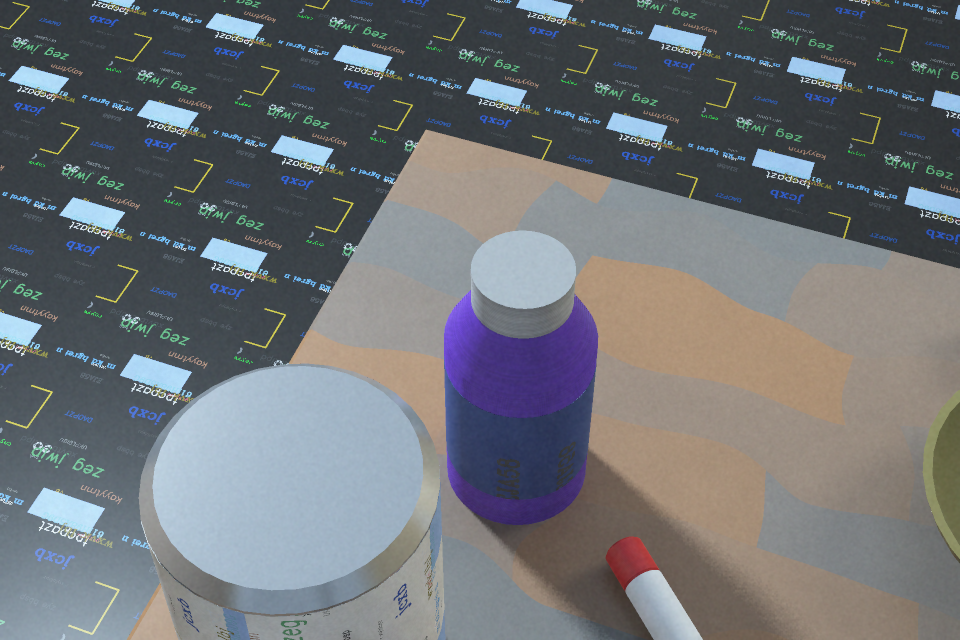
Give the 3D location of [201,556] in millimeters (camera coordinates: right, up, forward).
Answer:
(-65, -55, 350)

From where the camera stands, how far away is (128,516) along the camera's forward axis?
1.319m

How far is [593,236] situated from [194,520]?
0.826 ft

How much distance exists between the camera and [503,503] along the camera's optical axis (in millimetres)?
476

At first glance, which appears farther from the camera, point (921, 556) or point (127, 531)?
point (127, 531)

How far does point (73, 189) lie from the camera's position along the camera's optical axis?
1.581 metres

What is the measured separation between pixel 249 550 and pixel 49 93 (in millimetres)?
1430

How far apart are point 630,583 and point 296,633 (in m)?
0.140

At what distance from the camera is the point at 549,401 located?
1.432ft

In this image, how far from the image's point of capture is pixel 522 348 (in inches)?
16.81

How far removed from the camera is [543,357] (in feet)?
1.407

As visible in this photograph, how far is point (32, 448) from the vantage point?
1.366 meters

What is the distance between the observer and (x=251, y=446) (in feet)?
1.215

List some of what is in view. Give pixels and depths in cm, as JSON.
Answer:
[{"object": "bottle", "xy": [519, 381], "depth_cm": 43.1}]

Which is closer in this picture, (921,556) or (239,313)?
(921,556)

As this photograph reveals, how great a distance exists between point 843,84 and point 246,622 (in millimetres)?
1461

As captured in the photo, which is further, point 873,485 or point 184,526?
point 873,485

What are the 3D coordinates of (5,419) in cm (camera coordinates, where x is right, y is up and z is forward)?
(-44.0, -9.2, 138.7)
